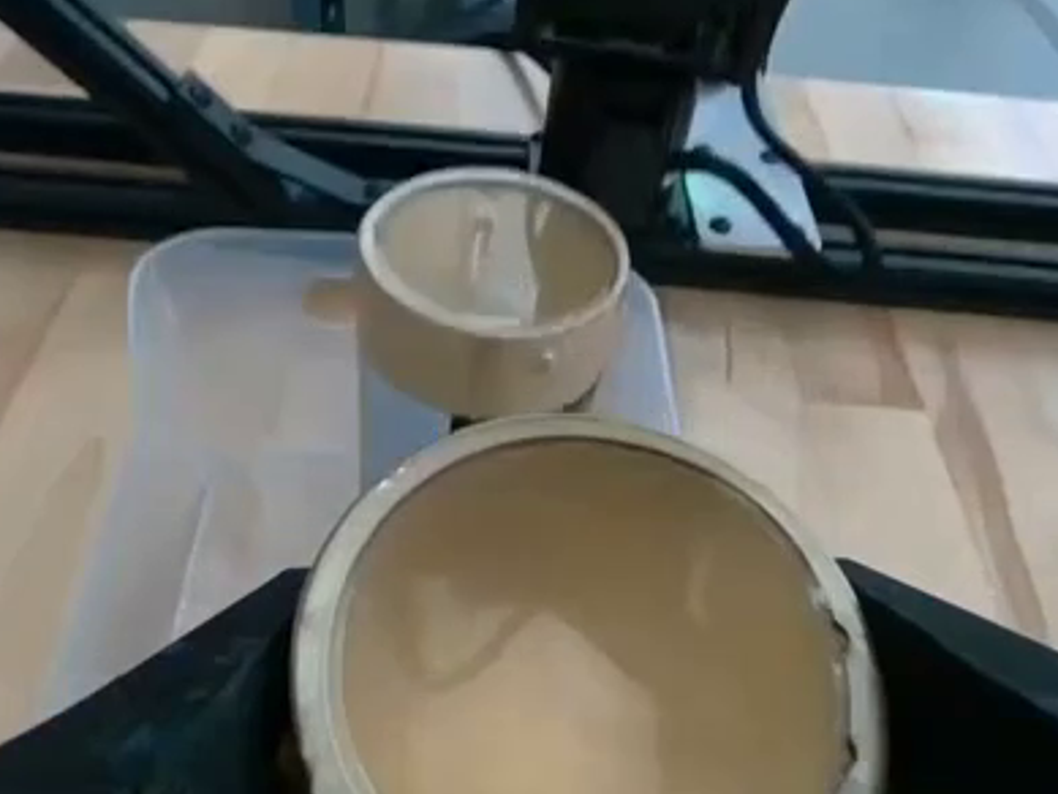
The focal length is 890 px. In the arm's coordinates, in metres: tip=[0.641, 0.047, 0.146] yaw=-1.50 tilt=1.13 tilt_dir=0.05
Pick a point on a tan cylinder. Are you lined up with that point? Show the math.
Tan cylinder: pixel (572, 675)
Where the gripper would land if it went straight down: (561, 619)
Gap right in the picture ≈ -0.002 m
Gap up in the picture ≈ -0.015 m
Picture right, in the arm's axes = (cos(yaw), sin(yaw)) = (cos(-1.50), sin(-1.50)) = (0.071, -0.997)
Picture up, in the arm's axes = (-sin(yaw), cos(yaw)) = (0.997, 0.071)
Move = gap right × picture right + gap up × picture up = -0.002 × (0.071, -0.997) + (-0.015) × (0.997, 0.071) = (-0.015, 0.001) m
New position = tip + move = (0.641, 0.047) + (-0.015, 0.001) = (0.626, 0.048) m
Distance to move = √((-0.015)² + 0.001²) = 0.015 m
Lined up (within 0.02 m)? 0.015 < 0.02, so yes
